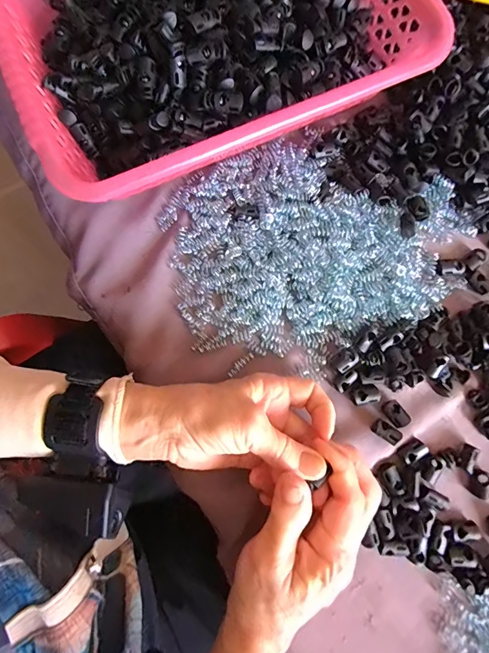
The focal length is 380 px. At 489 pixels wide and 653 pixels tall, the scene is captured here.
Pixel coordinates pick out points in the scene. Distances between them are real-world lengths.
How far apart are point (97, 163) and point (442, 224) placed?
288mm

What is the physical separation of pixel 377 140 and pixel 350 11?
0.333ft

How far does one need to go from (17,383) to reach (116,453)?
0.258 feet

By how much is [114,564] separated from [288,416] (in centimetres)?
17.9

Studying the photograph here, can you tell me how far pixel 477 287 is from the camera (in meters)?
0.32

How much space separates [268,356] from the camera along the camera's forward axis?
30.7cm

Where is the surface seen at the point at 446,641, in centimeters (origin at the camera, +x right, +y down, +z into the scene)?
(13.9, 21.6, 30.8)

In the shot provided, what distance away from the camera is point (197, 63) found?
24.2 cm

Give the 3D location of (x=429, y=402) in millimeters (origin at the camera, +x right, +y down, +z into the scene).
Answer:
(140, 55, 317)

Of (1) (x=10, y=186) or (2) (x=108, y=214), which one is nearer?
(2) (x=108, y=214)

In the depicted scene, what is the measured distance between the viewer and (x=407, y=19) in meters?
0.28

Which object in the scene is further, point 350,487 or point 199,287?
point 199,287

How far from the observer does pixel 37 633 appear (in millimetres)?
246

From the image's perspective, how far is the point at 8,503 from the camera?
277 mm

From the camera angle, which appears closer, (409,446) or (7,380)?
(7,380)

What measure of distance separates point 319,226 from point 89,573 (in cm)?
29.6

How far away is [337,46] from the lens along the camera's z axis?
0.912 ft

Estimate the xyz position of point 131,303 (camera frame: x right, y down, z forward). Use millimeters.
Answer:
(-91, -20, 298)

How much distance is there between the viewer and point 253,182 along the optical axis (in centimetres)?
31.2

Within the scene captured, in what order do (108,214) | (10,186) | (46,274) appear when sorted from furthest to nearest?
1. (46,274)
2. (10,186)
3. (108,214)

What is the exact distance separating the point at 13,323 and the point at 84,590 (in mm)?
209

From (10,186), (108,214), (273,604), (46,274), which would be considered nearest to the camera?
(273,604)

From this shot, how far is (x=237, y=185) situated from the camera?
310 mm
